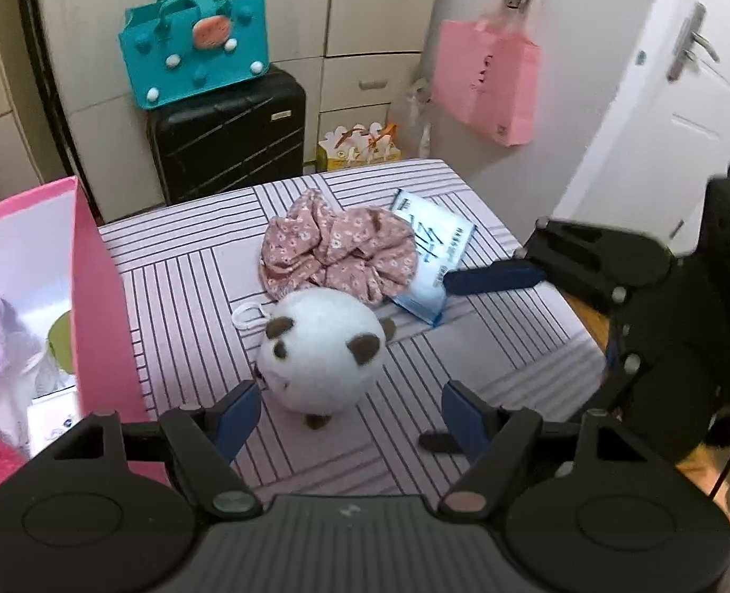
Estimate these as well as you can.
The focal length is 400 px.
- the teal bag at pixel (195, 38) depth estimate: 21.9 inches
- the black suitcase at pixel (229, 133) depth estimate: 28.9 inches
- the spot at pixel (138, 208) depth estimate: 38.0 inches
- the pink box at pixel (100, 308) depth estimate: 7.1 inches
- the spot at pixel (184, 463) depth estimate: 2.7 inches
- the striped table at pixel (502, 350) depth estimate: 11.4 inches
